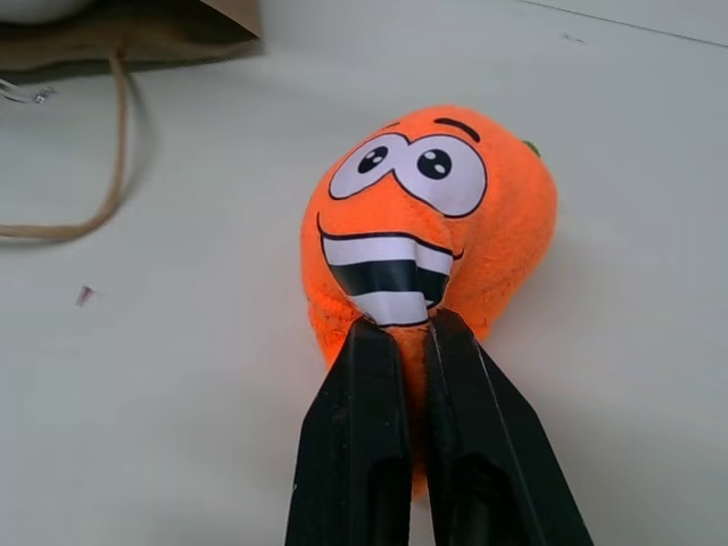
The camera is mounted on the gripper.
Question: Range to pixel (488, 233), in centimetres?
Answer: The camera is 10.4 cm from pixel (488, 233).

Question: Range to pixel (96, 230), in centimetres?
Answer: The camera is 17.2 cm from pixel (96, 230).

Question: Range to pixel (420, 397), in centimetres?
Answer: The camera is 8.0 cm from pixel (420, 397).

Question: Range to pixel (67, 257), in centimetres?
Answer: The camera is 16.6 cm from pixel (67, 257).

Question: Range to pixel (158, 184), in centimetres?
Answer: The camera is 18.2 cm from pixel (158, 184).

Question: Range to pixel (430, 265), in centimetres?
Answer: The camera is 8.8 cm from pixel (430, 265).

